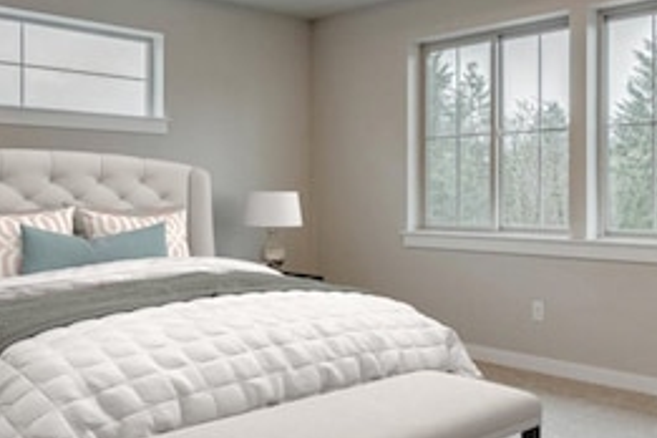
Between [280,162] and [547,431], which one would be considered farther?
[280,162]

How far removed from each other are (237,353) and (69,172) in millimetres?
2247

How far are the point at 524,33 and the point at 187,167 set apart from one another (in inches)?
91.0

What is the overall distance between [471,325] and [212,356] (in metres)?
2.81

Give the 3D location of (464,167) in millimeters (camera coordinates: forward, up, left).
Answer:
(5275, 356, -909)

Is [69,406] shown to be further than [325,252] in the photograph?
No

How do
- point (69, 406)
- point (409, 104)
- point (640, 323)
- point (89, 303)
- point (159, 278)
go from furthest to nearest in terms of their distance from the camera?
1. point (409, 104)
2. point (640, 323)
3. point (159, 278)
4. point (89, 303)
5. point (69, 406)

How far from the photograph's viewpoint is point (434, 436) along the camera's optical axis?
8.00ft

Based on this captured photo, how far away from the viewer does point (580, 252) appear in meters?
4.52

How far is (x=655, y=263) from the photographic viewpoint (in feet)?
13.9

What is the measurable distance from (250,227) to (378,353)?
273 cm

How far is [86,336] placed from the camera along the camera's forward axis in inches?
100

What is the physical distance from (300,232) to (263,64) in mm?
1319

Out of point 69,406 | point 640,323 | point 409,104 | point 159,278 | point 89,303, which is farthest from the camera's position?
point 409,104

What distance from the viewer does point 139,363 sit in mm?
2435

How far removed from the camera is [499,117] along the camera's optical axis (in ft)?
16.7

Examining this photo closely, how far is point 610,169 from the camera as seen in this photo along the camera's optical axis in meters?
4.56

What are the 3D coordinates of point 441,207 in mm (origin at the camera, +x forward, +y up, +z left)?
(5397, 86, -773)

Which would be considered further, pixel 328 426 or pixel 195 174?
pixel 195 174

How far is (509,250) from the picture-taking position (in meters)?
4.85

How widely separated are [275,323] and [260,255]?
2820 millimetres

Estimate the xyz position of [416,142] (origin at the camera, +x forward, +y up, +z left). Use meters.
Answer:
(5.42, 0.54, -0.61)

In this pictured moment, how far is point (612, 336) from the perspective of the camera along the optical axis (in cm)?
440
